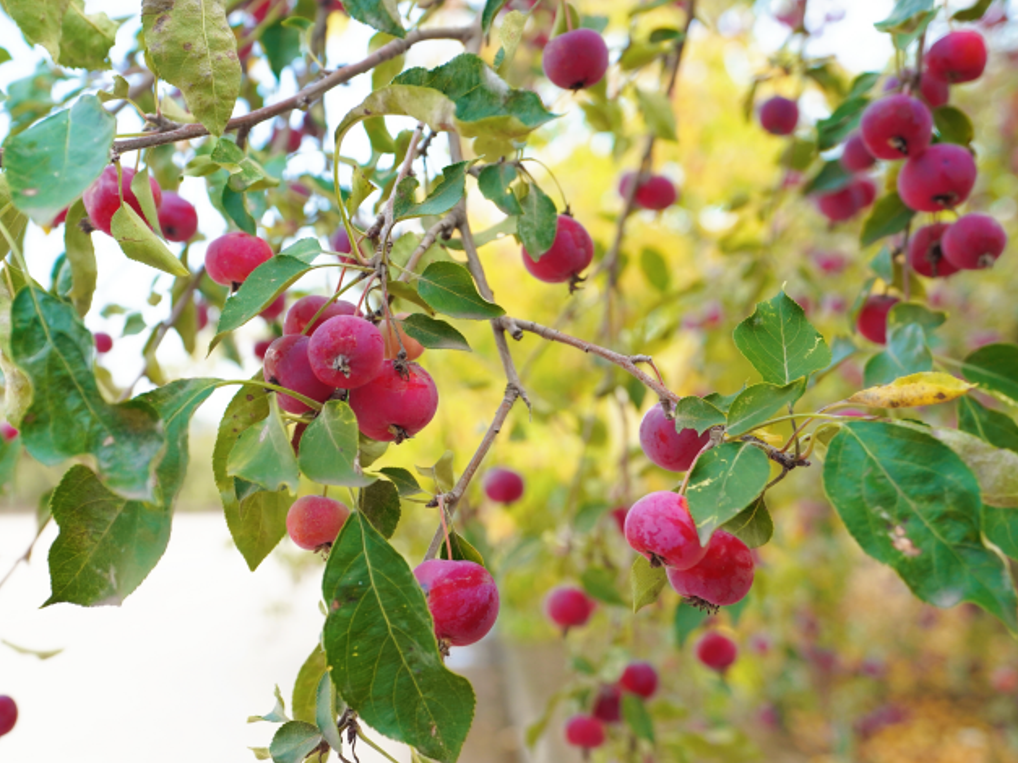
1. 6 cm wide hole, the red crabapple located at column 458, row 599 pass or not
A: Yes
B: No
A
2. Please determine how far apart the yellow leaf located at column 913, row 392 and the red crabapple located at column 458, row 599 are.
A: 9 cm
B: 13 cm
B
3. Depth estimate for the red crabapple located at column 458, row 599, please.
A: 38 cm
B: 26 cm
B
